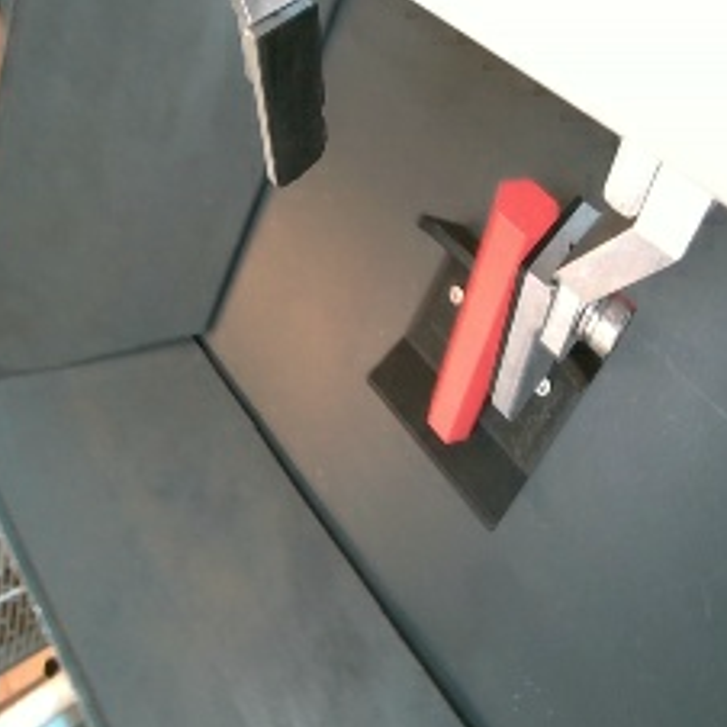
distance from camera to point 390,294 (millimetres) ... 397
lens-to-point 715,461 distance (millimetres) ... 296
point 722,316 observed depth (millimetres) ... 288
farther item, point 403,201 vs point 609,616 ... point 403,201
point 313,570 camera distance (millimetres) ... 426
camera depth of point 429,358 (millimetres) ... 378
